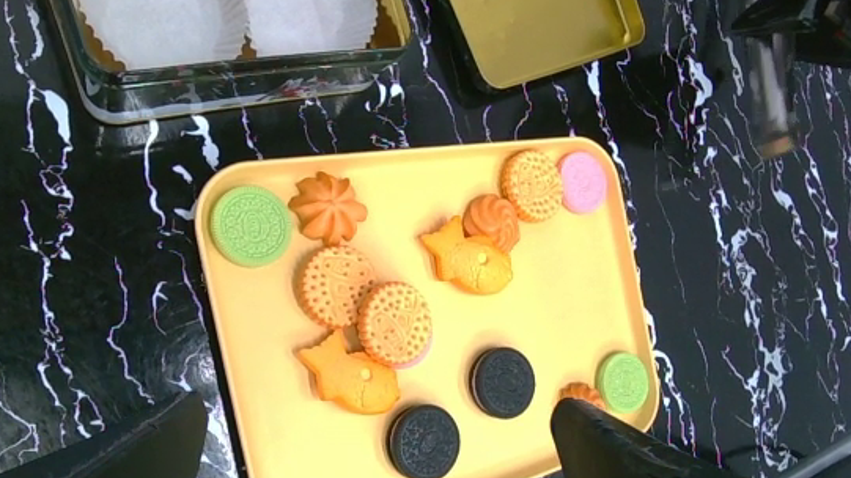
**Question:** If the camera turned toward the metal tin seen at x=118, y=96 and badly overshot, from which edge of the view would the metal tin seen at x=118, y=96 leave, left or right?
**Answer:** Right

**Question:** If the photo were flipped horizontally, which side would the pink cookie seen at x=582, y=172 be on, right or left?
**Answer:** Left

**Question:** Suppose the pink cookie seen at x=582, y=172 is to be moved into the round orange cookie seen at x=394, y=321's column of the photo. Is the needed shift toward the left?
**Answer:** Yes

